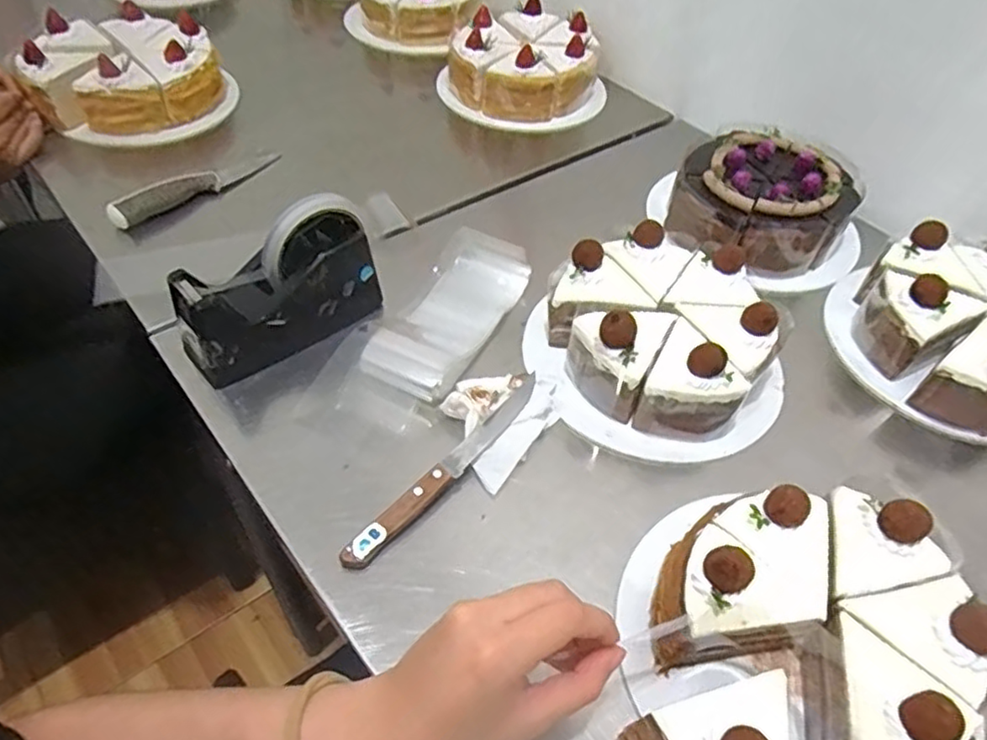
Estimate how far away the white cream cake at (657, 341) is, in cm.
51.7
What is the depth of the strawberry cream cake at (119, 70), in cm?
75.6
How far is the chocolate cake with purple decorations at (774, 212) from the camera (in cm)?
63.5
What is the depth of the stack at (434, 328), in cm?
54.1
